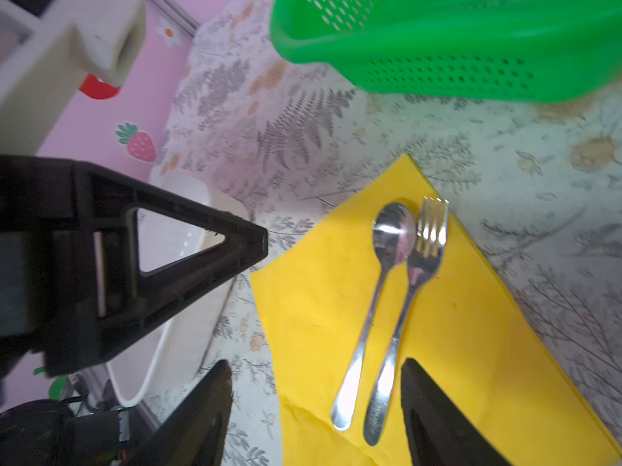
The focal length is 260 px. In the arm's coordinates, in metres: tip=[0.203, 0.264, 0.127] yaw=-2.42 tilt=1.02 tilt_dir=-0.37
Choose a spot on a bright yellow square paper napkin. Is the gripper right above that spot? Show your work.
Bright yellow square paper napkin: at (470, 338)
Spot straight below the gripper: (414, 358)
Error right in the picture: about 0.037 m
Error up in the picture: about 0.012 m
Picture right, in the arm's axes = (cos(yaw), sin(yaw)) = (cos(-2.42), sin(-2.42)) = (-0.751, -0.661)
Picture up, in the arm's axes = (-sin(yaw), cos(yaw)) = (0.661, -0.751)
Move = error right * picture right + error up * picture up = 0.037 * (-0.751, -0.661) + 0.012 * (0.661, -0.751) = (-0.020, -0.033) m
New position = tip + move = (0.203, 0.264) + (-0.020, -0.033) = (0.183, 0.231) m
Length of the move = sqrt((-0.020)^2 + (-0.033)^2) = 0.039 m
Lined up (within 0.02 m)? 0.039 >= 0.02, so no
